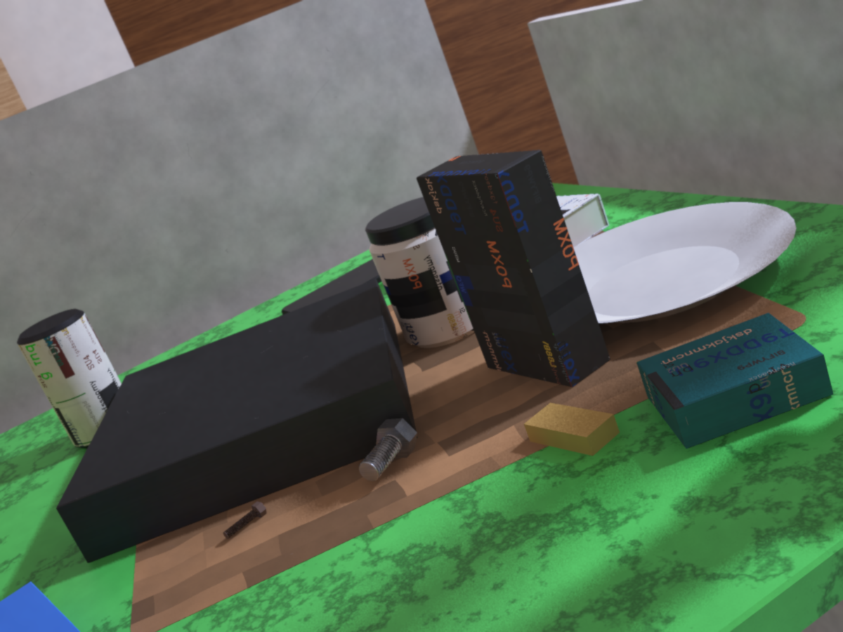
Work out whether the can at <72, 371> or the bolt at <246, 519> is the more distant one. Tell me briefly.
The can is the farther one.
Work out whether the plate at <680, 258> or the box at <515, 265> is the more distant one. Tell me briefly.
The plate is the farther one.
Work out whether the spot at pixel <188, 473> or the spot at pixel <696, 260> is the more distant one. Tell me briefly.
The spot at pixel <696, 260> is the farther one.
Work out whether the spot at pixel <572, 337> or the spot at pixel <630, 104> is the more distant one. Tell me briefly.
The spot at pixel <630, 104> is the farther one.
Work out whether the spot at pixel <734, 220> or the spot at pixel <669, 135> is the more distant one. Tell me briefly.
The spot at pixel <669, 135> is the farther one.
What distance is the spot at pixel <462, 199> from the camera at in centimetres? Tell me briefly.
Depth: 68.1 cm.
